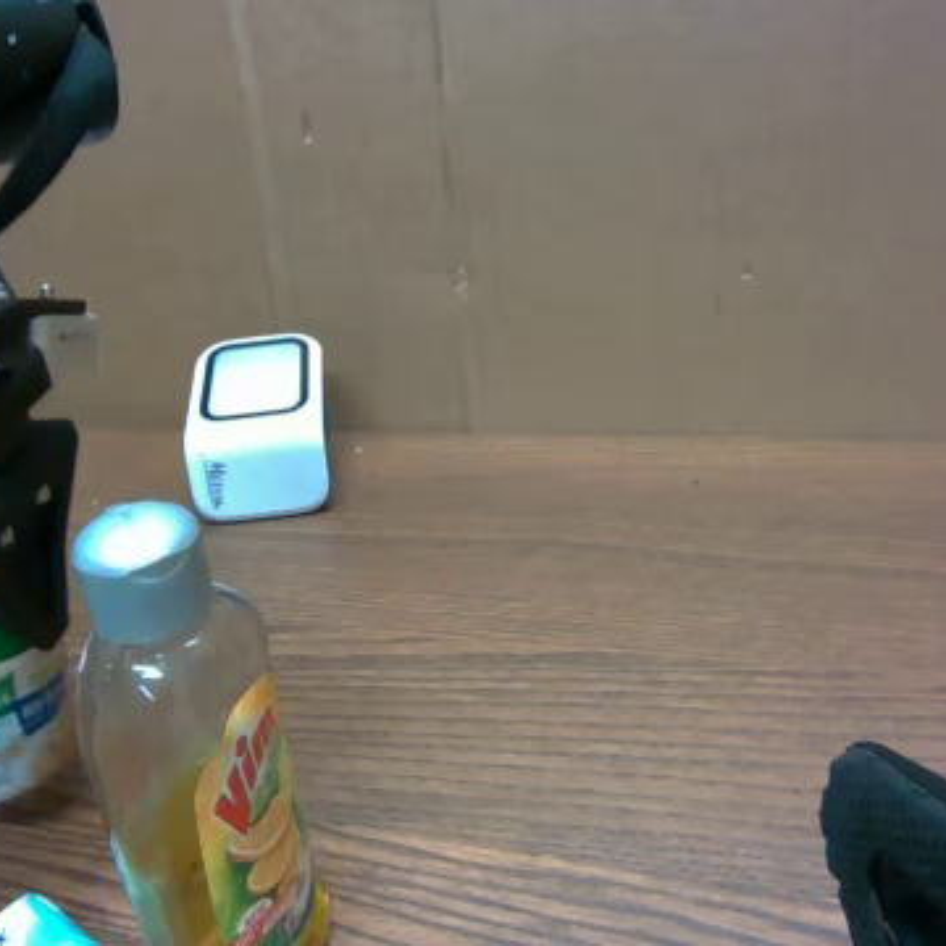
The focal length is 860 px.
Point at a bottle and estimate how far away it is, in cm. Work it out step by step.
Location: (182, 737)
Endpoints: (86, 757), (278, 711)
Span in pixels = √((278 − 86)² + (757 − 711)²) = 197 px
Real span ≈ 5.0 cm
Distance from the camera = focal length × real span ÷ span in pixels = 860 × 5.0 ÷ 197 = 21.8 cm
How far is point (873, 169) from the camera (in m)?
0.51
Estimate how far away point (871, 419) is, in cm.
57.0
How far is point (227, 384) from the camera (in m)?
0.58
